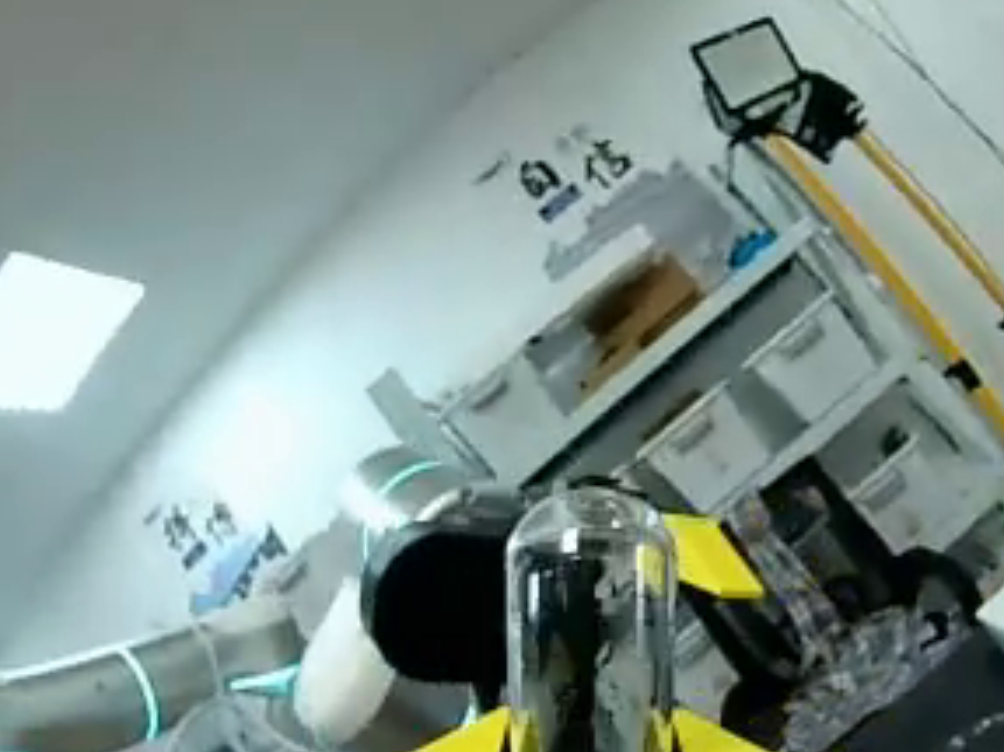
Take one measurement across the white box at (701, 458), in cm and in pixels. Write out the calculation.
Real span ≈ 23.6 cm
Edge pixels: (675, 485), (742, 418)
Apparent span = √((742 − 675)² + (485 − 418)²) = 95 px
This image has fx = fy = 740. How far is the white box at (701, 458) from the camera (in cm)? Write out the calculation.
Depth = focal length × real span / apparent span = 740 × 23.6 / 95 = 183.8 cm
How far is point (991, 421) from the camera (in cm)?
157.1
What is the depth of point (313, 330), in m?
2.581
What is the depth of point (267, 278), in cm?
255.8
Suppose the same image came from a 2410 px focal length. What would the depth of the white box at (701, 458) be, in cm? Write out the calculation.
Depth = focal length × real span / apparent span = 2410 × 23.6 / 95 = 598.7 cm
